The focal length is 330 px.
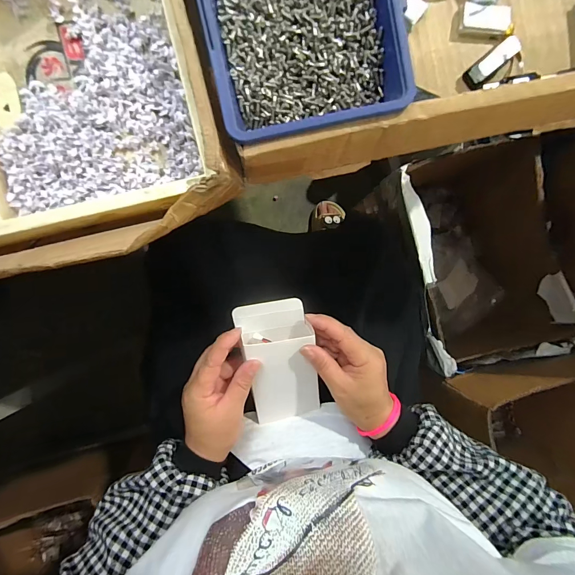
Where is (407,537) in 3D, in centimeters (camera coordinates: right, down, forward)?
(7.5, 15.6, 20.7)

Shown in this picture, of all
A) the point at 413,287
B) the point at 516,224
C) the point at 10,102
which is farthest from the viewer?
the point at 516,224

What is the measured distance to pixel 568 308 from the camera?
68.1 cm

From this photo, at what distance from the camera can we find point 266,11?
224 mm

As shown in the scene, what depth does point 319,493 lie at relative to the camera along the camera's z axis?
0.230 m

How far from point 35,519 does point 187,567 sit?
1.044 m

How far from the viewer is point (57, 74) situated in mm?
252

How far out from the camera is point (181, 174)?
0.253 meters

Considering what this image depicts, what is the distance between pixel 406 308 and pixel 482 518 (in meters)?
0.299

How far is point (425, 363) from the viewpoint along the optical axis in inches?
29.10

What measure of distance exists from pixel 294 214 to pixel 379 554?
0.915m

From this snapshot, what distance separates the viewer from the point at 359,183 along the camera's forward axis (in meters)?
0.987

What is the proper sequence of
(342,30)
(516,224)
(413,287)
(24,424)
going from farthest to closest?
(24,424), (516,224), (413,287), (342,30)

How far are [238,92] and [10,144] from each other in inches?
6.92

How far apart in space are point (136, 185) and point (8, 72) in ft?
0.421

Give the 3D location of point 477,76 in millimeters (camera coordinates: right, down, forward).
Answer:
(148, -164, 265)

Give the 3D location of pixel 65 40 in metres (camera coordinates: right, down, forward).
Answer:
(-0.167, -0.185, 0.250)

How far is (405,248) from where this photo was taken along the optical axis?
0.686m

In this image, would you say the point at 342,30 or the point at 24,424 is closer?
the point at 342,30

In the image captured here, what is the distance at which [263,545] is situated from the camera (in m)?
0.214

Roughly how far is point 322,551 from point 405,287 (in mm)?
417

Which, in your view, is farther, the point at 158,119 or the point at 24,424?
the point at 24,424

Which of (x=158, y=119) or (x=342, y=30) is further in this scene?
(x=158, y=119)
